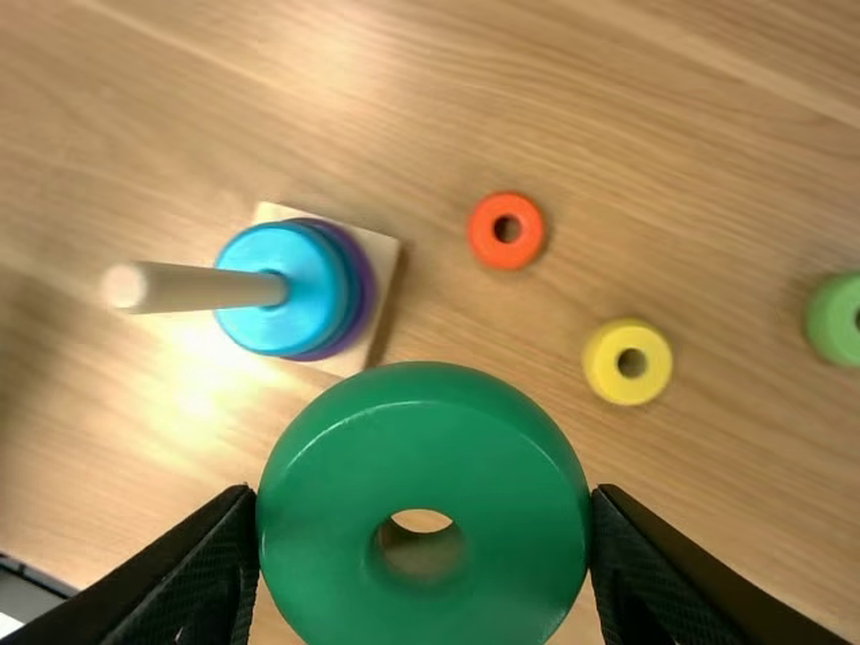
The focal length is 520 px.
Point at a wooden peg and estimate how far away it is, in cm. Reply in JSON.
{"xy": [202, 286], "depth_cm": 15.9}
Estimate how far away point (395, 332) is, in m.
0.31
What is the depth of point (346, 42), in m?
0.31
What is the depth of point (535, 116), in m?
0.30
